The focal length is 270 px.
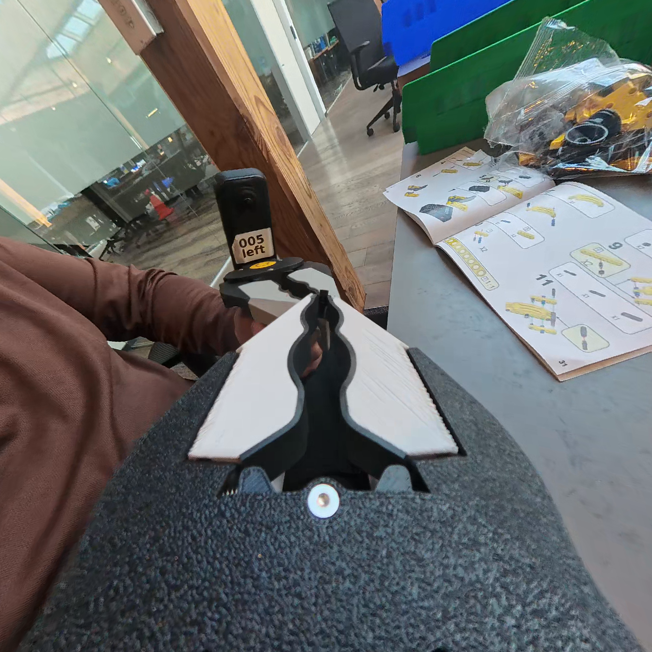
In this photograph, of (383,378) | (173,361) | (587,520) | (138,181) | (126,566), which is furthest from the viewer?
(138,181)

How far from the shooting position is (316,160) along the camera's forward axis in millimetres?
3230

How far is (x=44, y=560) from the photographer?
0.19 meters

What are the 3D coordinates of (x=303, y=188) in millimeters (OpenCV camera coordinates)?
(-73, -455, 903)

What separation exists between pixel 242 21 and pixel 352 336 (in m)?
4.87

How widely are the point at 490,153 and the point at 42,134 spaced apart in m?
3.72

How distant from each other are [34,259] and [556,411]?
49.3 cm

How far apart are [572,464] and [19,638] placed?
350 mm

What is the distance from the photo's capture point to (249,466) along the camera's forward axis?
0.06 meters

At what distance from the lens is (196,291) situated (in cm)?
36.1

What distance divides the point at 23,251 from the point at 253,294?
300 mm

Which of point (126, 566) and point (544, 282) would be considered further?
point (544, 282)

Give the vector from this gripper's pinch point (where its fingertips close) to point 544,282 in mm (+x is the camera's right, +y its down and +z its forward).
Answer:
(173, -20, 63)

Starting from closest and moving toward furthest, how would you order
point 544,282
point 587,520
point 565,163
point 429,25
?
point 587,520, point 544,282, point 565,163, point 429,25

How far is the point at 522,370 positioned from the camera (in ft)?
0.61

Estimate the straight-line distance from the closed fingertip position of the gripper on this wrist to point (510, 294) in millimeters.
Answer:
165

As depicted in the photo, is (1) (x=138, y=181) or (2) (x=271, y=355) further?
(1) (x=138, y=181)

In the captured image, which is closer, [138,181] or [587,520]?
[587,520]

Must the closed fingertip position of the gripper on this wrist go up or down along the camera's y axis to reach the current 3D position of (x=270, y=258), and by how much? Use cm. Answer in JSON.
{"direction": "up", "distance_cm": 5.6}

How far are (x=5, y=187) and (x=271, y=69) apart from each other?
3236mm

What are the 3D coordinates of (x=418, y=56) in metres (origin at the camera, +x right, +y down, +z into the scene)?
(0.198, -0.573, 0.582)

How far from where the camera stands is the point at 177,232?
4.17m

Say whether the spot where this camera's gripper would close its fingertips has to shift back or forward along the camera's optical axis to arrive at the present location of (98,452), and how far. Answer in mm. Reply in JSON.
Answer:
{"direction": "forward", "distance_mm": 74}

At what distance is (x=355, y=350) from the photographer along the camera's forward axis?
0.10 metres

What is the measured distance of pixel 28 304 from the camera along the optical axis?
259 millimetres

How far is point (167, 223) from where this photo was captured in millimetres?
4769

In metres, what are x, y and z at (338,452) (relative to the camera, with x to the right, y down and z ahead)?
(0.014, 0.144, 0.312)
